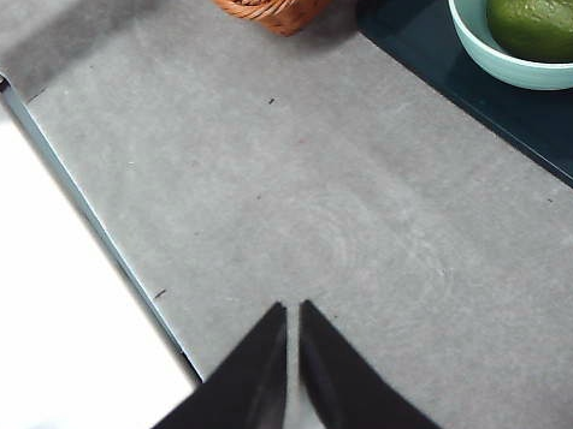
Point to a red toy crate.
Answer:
This photo doesn't show any red toy crate.
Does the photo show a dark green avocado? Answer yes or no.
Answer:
yes
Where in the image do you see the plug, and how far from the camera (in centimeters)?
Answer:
No plug in view, so I can't say.
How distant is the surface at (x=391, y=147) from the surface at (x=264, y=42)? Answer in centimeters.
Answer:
14.0 cm
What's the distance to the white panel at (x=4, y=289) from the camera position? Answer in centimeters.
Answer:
39.4 cm
